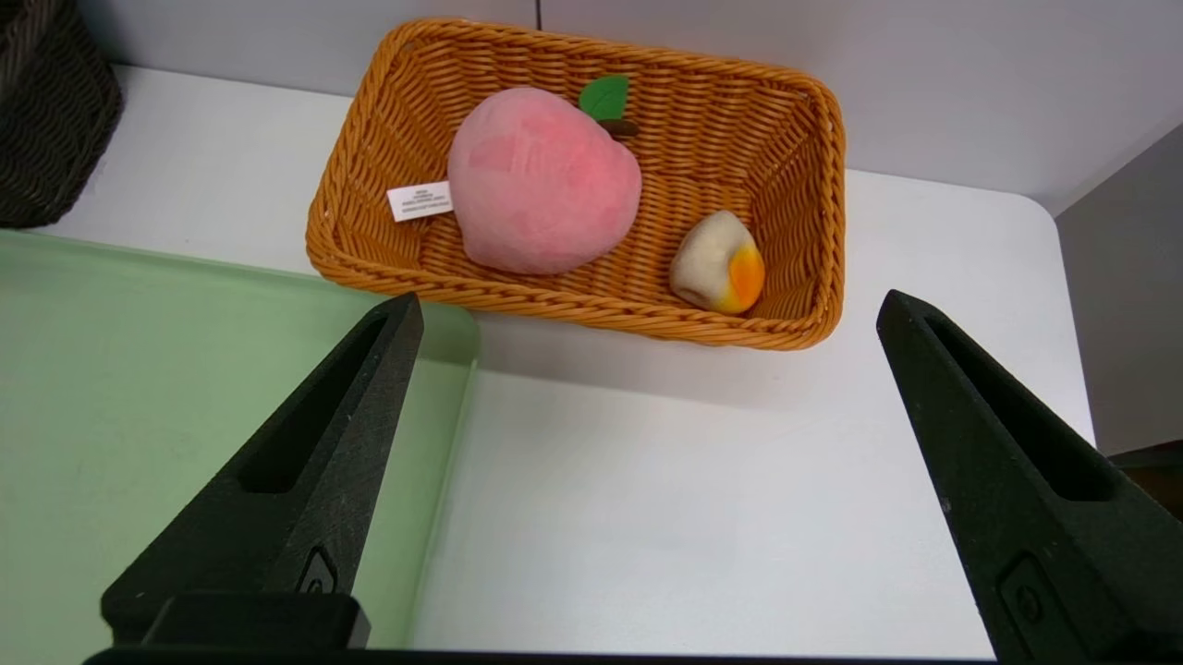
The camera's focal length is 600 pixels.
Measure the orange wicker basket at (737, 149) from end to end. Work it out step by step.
True span ~ 29.9 cm
Edges: (336, 145), (843, 220)
Apparent span = sqrt((843 - 336)**2 + (220 - 145)**2) = 513 px
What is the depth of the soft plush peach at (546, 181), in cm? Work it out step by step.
True span ~ 11.6 cm
Edges: (450, 181), (640, 181)
Apparent span = 640 - 450 = 190 px
Distance from the camera = focal length * true span / apparent span = 600 * 11.6 / 190 = 36.6 cm
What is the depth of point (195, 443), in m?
0.366
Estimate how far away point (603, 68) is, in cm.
39.7
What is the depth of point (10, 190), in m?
0.380
